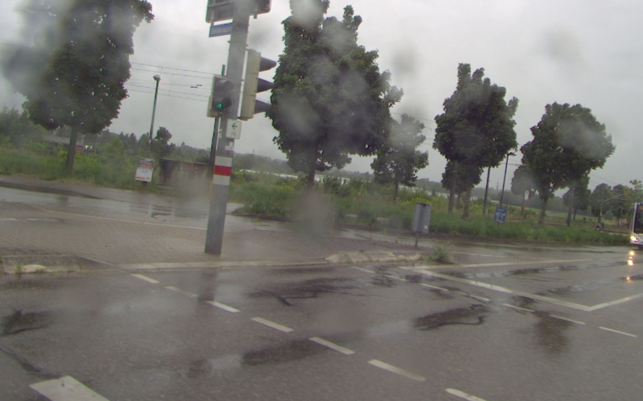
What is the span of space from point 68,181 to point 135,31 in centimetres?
692

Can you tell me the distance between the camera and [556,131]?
36184mm

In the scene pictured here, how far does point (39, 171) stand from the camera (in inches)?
826

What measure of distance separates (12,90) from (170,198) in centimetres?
768

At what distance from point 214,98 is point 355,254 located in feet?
13.2

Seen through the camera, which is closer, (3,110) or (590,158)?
(590,158)

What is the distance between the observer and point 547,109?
122ft

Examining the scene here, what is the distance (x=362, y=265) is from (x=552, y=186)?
31496 millimetres

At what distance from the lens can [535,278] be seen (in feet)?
37.6

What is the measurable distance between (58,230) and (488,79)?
2320 cm

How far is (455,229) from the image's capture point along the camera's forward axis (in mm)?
22591

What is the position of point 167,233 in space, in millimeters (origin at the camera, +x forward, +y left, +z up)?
(10886, 3117, -639)

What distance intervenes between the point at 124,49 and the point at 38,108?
156 inches

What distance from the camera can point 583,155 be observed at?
34.4 metres

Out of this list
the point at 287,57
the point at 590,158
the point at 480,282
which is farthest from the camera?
the point at 590,158

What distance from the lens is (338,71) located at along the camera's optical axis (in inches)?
837

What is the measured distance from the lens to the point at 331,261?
988 centimetres

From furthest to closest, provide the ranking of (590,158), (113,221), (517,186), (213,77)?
(517,186) → (590,158) → (113,221) → (213,77)

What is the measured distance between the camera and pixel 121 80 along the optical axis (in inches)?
877

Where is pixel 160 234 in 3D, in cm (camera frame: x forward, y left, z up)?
(1039, 311, -62)

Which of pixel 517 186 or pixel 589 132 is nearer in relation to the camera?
pixel 589 132

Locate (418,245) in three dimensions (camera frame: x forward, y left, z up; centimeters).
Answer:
(1359, -258, -113)
